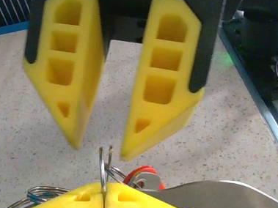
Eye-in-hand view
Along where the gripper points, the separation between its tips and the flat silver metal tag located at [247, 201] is 2.2 cm.
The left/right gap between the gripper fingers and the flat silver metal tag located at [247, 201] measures 6.2 cm right.
